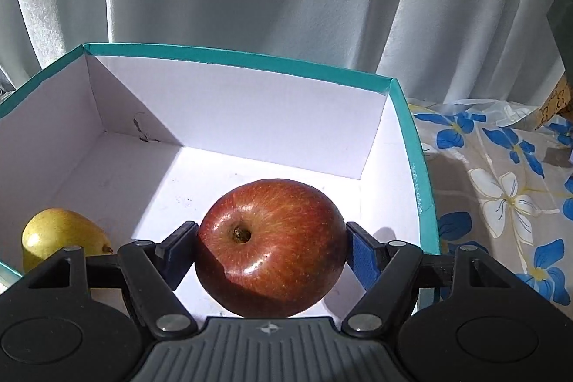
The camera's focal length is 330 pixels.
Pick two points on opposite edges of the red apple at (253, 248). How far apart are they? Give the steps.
True span: about 5.8 cm
Edge pixels: (196, 248), (347, 248)
Apparent span = 347 - 196 = 151 px
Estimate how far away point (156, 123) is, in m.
0.310
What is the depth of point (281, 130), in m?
0.281
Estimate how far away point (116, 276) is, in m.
0.083
